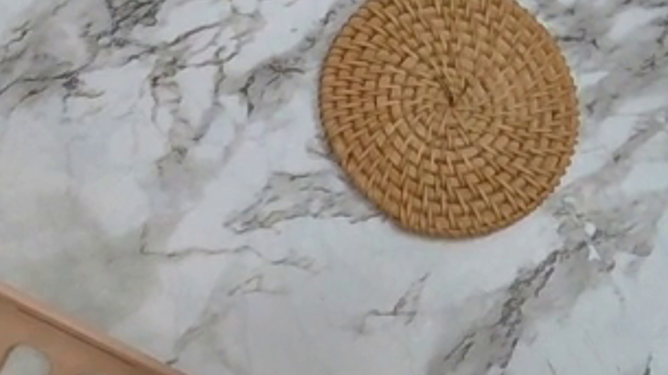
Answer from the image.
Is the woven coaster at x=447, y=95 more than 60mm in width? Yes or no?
yes
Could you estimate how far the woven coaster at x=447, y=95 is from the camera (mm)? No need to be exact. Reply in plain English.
From the viewpoint of this photo, the woven coaster at x=447, y=95 is 319mm away.
